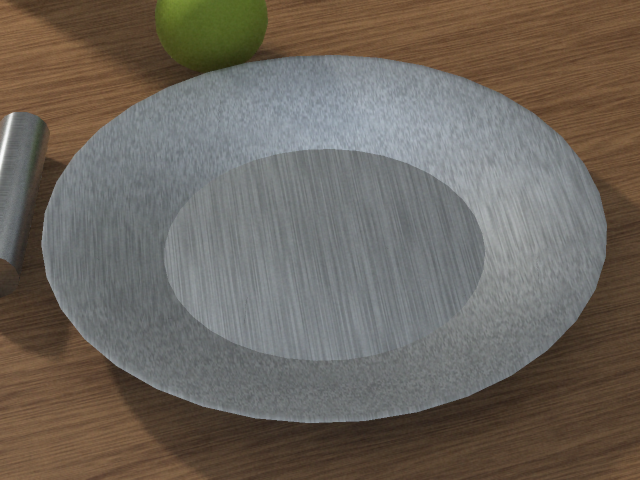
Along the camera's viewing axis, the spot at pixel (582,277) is 87.9 cm out.
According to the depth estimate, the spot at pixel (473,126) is 97.5 cm from the camera.
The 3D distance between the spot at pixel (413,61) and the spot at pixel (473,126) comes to 8.4 cm.
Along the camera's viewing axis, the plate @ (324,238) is 92.7 cm out.
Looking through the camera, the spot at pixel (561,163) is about 94.2 cm away.
